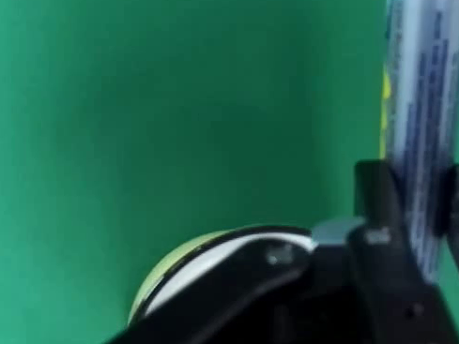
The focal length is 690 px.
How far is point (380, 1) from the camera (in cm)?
33.2
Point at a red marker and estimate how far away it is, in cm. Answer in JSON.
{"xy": [433, 44], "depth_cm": 14.9}
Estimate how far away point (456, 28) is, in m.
0.149
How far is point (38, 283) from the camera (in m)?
0.281
